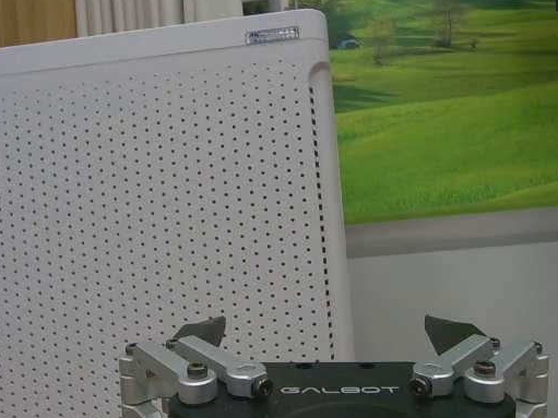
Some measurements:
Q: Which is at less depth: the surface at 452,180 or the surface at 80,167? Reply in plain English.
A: In this photo, of the surface at 452,180 and the surface at 80,167, the one closer to the camera is the surface at 80,167.
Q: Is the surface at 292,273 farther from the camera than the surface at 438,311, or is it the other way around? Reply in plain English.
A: Comparing how far the surface at 292,273 and the surface at 438,311 are from the camera, the farther is the surface at 438,311.
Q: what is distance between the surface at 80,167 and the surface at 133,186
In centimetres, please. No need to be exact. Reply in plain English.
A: Measured in 3D, the distance from the surface at 80,167 to the surface at 133,186 is 8 centimeters.
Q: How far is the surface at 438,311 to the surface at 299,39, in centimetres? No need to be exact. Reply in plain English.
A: The straight-line distance between the surface at 438,311 and the surface at 299,39 is 77 centimeters.
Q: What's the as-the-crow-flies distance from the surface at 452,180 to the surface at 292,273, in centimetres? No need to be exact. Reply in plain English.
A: Going straight from the surface at 452,180 to the surface at 292,273 covers 66 centimeters.
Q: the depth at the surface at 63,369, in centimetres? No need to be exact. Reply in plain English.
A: In this image, the depth of the surface at 63,369 is roughly 59 centimeters.
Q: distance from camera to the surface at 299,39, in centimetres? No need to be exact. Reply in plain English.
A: In camera coordinates, the surface at 299,39 has a depth of 57 centimeters.
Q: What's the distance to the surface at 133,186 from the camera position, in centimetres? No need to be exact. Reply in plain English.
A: The range from the camera to the surface at 133,186 is 59 centimeters.
